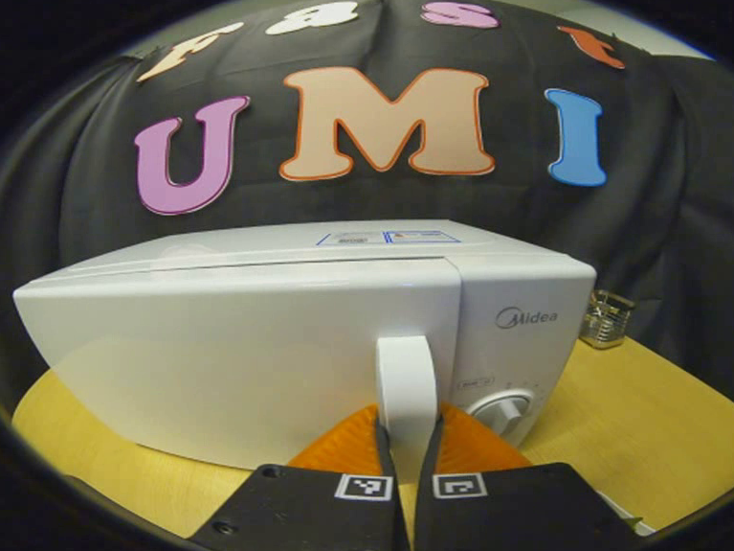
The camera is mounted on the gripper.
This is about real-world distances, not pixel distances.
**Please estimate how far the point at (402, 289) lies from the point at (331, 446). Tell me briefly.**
Looks like 7.1 centimetres.

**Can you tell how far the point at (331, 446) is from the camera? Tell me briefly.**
Its depth is about 9.4 centimetres.

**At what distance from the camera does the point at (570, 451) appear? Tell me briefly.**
The depth is 20.1 centimetres.

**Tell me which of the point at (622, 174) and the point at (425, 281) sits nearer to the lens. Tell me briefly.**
It looks like the point at (425, 281) is nearer.

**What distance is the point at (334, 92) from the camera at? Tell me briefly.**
Around 43.2 centimetres.

